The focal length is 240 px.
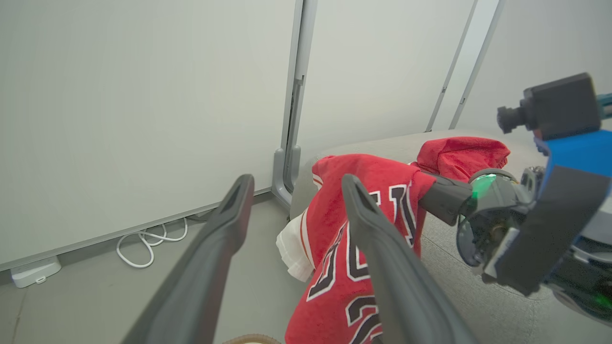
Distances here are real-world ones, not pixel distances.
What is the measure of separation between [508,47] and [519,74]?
0.510ft

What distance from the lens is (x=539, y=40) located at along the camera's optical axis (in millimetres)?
1046

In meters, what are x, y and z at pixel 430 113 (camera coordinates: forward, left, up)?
(1.501, -0.802, 0.334)

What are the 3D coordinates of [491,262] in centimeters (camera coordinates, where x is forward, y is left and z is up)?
(12.0, -9.7, -5.1)

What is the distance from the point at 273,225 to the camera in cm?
84.0

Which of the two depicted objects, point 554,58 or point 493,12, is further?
point 493,12

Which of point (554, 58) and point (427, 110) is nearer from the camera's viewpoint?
point (554, 58)

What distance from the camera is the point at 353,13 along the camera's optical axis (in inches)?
31.07

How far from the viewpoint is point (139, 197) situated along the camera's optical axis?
627mm

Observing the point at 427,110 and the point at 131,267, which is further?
the point at 427,110

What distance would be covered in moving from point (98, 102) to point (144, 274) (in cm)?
44.8

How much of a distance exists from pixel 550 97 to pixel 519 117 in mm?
17

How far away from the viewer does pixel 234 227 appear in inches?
3.13

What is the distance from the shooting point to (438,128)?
1.556 meters

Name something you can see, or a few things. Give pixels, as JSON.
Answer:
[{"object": "jersey", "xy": [348, 239]}, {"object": "grey seat", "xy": [459, 267]}]

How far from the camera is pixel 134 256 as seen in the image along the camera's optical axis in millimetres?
649

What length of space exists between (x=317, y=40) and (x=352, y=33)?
16.0 centimetres

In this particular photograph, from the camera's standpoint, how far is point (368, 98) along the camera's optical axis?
3.443 ft
